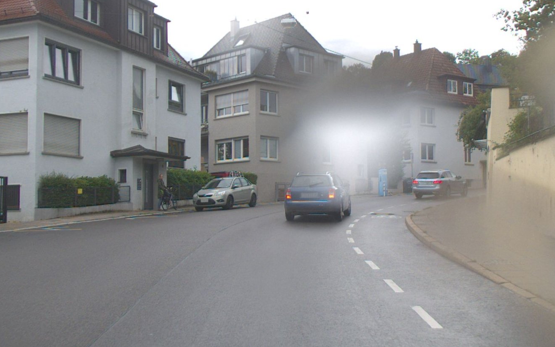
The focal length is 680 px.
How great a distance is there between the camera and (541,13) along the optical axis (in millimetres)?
13961

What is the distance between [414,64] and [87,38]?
1605 inches

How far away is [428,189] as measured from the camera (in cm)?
3499

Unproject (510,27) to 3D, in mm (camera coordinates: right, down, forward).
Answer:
(5184, -3090, 15044)

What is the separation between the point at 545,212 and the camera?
566 inches

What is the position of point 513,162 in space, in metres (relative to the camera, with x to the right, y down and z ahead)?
(5.85, -0.26, 16.84)

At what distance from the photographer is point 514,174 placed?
16.8m

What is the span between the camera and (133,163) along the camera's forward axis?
1270 inches

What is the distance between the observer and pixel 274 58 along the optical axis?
4863 centimetres

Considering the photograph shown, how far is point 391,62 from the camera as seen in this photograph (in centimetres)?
6851

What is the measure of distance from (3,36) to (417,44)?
45.0 m

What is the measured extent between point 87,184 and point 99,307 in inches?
890

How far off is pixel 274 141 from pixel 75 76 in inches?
728

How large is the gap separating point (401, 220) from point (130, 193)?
1581cm

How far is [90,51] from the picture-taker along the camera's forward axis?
102ft

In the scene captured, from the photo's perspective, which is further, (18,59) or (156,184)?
(156,184)

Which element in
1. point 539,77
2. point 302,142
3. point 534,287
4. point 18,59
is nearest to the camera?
point 534,287

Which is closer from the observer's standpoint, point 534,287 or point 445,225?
point 534,287

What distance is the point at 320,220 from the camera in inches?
790

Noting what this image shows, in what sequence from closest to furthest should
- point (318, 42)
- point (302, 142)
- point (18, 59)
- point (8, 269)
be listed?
1. point (8, 269)
2. point (18, 59)
3. point (302, 142)
4. point (318, 42)

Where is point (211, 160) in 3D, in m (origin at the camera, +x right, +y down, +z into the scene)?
(-4.68, -0.89, 48.54)

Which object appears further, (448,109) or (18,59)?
(448,109)

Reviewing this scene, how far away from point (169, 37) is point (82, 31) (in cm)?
895
